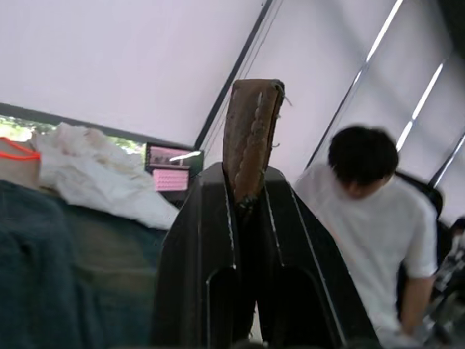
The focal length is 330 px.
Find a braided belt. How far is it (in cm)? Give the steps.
Position in the image: (253, 140)
Edges: (233, 195), (261, 79)
Size in the image = √((261 - 233)² + (195 - 79)²) = 119 px
Actual size ≈ 2.7 cm
Depth = focal length × actual size / size in the image = 330 × 2.7 / 119 = 7.5 cm
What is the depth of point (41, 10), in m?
0.776
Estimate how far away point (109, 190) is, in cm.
53.1
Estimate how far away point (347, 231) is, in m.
0.939
